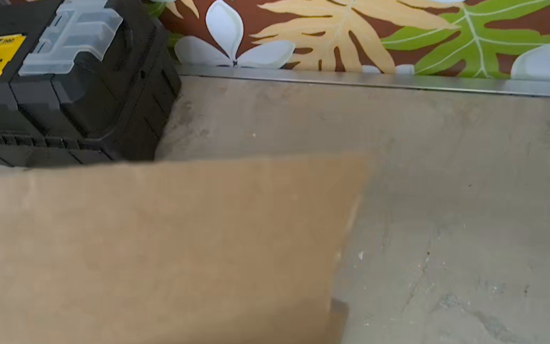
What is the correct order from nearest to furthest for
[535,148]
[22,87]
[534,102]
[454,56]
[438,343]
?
[438,343]
[22,87]
[535,148]
[534,102]
[454,56]

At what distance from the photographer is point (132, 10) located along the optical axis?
1.474 ft

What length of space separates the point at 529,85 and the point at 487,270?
0.239 m

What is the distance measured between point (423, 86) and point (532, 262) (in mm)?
235

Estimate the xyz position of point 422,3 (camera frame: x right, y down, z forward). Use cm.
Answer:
(16.9, -18.7, 45.9)

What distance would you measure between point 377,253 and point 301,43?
30.6 cm

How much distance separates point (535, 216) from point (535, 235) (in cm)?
2.0

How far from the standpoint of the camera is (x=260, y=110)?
0.539m

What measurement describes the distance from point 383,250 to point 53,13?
0.501 m

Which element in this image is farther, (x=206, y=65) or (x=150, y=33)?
(x=206, y=65)

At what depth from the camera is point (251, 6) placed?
51.9 centimetres

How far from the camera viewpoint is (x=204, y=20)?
55.9 cm

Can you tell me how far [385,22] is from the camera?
1.604 ft

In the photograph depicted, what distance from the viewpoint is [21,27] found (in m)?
0.452

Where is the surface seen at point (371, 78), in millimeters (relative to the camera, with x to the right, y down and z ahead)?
(132, -124, 540)

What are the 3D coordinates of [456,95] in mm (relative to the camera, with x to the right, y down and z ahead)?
(222, -90, 493)

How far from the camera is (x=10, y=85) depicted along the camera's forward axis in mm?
391

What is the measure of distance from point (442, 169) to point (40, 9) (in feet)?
1.838

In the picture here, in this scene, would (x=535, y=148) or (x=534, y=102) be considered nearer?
(x=535, y=148)

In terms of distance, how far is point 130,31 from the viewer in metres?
0.446

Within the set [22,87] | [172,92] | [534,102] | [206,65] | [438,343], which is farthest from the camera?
[206,65]

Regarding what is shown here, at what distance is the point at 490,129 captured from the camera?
461 mm

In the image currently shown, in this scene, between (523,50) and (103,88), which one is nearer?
(103,88)
